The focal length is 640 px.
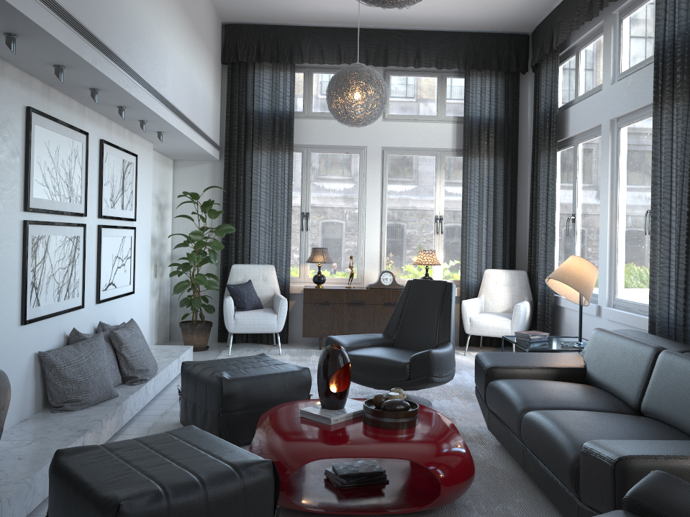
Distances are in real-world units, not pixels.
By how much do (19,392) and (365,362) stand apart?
194 cm

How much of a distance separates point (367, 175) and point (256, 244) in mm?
1366

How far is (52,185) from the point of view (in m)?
3.46

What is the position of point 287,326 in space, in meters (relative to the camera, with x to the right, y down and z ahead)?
(-0.59, 0.70, 6.61)

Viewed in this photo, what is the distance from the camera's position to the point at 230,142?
6567 mm

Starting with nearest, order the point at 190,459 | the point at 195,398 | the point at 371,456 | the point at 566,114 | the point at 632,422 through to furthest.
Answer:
the point at 190,459, the point at 371,456, the point at 632,422, the point at 195,398, the point at 566,114

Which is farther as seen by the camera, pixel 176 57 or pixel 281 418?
pixel 176 57

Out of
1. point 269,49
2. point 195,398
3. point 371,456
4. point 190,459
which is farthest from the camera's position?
point 269,49

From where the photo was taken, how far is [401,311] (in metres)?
4.59

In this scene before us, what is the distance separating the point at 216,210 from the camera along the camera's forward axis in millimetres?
6680

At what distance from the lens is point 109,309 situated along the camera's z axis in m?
4.51

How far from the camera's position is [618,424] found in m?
2.62

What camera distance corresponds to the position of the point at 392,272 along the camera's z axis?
678 cm

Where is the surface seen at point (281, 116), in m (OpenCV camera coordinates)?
(-0.66, -1.47, 6.58)

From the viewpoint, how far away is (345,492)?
276cm

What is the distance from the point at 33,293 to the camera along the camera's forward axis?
3.28 m

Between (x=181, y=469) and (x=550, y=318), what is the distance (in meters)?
4.64

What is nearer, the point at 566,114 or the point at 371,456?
the point at 371,456

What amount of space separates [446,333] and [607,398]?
1340mm

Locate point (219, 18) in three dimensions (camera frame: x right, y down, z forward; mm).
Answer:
(-1268, -2421, 6355)

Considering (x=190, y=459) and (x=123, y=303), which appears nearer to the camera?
(x=190, y=459)

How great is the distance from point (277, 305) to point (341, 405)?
3233mm

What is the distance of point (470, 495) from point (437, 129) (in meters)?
4.66
